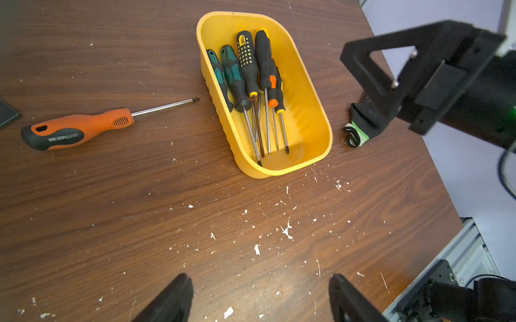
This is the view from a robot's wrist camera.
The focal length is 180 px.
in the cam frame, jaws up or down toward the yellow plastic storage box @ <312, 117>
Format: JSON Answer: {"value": "up"}
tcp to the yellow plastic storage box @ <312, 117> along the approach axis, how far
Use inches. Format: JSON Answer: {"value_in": 10.4}
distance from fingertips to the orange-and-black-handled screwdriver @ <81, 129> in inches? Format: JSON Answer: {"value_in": 9.9}
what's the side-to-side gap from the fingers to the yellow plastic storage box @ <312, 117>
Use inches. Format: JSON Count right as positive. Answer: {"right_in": 3.8}
